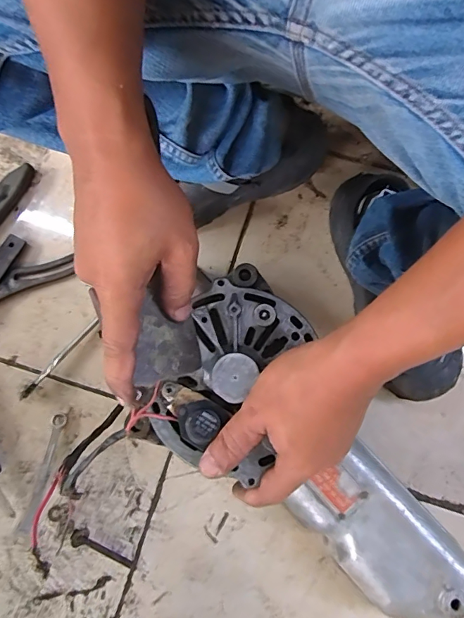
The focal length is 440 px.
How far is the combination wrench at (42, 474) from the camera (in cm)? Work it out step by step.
Edges: (62, 413), (23, 535)
Physical span parallel to the image plane ≈ 15.4 cm
Apparent span = √((62 − 23)² + (535 − 413)²) = 128 px
Distance from the camera = focal length × physical span ÷ apparent span = 440 × 15.4 ÷ 128 = 52.9 cm
